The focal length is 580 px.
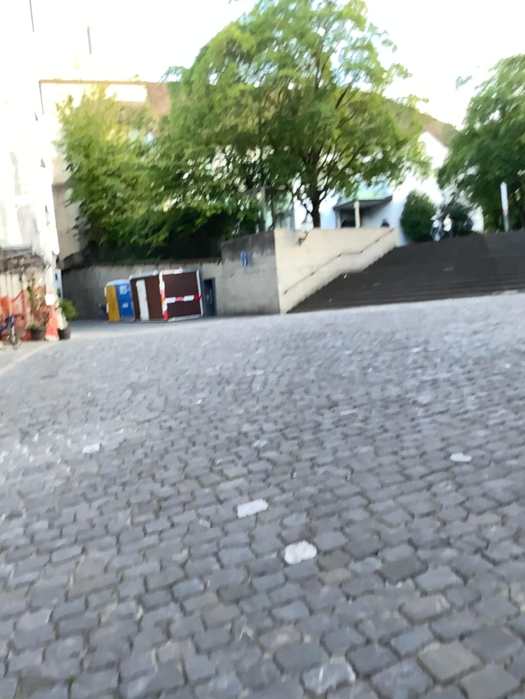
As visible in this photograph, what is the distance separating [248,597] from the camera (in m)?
2.26

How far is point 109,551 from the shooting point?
281cm

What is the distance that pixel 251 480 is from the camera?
3498mm

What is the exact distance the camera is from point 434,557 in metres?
2.36

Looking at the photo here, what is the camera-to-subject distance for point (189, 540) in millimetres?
2814

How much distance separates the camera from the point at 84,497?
3625 mm

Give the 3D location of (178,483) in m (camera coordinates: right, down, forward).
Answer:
(-0.52, 0.88, 3.62)

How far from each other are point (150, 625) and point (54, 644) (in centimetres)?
35

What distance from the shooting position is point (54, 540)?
9.89 ft

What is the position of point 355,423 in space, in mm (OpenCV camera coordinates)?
(729, 631, 4500)

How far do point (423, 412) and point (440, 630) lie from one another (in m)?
2.75

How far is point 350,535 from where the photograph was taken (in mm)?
2646

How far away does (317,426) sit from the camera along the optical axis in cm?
454

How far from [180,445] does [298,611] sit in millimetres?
2453

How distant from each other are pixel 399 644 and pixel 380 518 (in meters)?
0.91

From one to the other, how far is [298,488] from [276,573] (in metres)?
0.89

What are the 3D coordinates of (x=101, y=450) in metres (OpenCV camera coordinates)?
(-1.30, 0.89, 4.73)
